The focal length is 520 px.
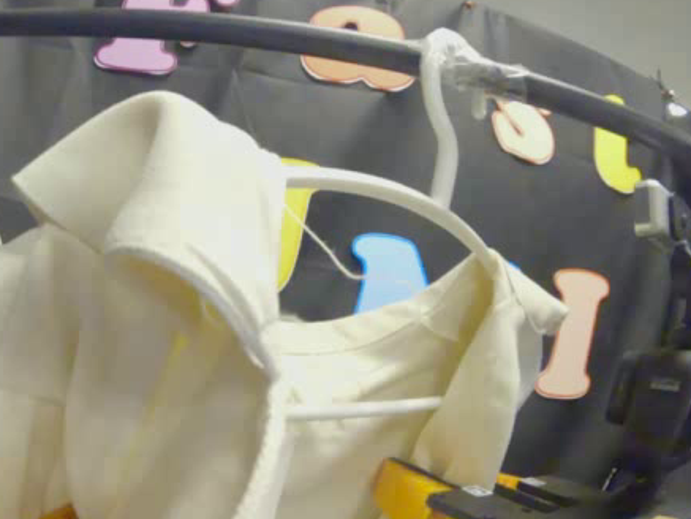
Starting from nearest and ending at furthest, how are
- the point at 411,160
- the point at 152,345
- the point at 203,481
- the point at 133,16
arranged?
the point at 203,481
the point at 152,345
the point at 133,16
the point at 411,160

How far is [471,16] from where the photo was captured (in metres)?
1.071

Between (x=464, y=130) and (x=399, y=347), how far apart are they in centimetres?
81.6

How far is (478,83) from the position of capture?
0.236 meters

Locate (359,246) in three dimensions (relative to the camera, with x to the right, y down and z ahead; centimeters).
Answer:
(2.6, -2.6, 90.9)

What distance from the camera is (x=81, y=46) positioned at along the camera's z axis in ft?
2.776

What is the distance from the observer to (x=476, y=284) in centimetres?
28.8

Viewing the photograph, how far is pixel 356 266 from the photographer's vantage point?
2.993 feet

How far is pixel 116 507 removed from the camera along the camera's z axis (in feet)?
0.330

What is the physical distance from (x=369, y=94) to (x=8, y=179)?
74.4 cm

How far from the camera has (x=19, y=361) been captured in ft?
0.380

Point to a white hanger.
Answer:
(430, 212)

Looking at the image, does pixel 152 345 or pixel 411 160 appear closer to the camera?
pixel 152 345

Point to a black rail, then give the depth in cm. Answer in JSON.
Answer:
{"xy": [198, 22], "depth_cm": 22.8}

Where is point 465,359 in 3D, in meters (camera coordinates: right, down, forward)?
(0.071, 0.060, 0.272)

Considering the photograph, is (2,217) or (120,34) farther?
(2,217)

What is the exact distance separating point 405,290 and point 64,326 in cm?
82.8

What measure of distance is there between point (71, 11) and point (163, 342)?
23.0cm

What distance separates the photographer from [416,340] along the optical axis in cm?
29.2
